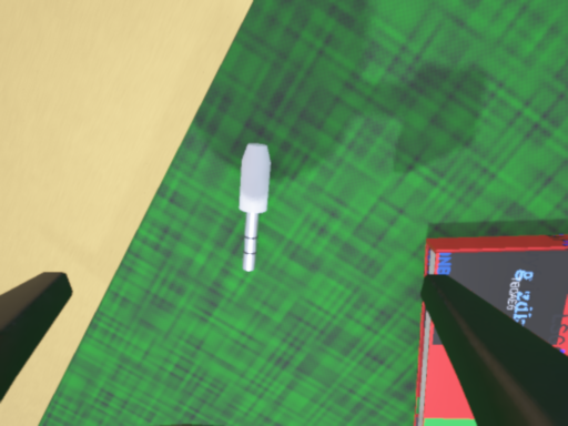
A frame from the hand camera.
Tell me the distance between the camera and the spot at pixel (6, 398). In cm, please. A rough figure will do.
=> It's about 114 centimetres away.
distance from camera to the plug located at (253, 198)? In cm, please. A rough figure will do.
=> Roughly 14 centimetres from the viewpoint.
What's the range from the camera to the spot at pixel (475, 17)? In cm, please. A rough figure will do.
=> It's about 13 centimetres away.
